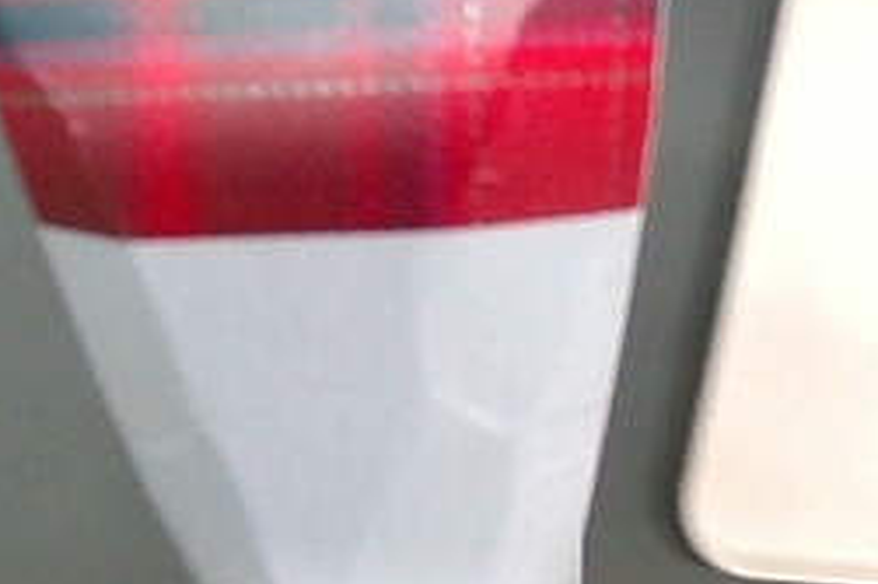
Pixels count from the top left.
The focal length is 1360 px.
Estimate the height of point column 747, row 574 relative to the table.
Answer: 0.0 centimeters
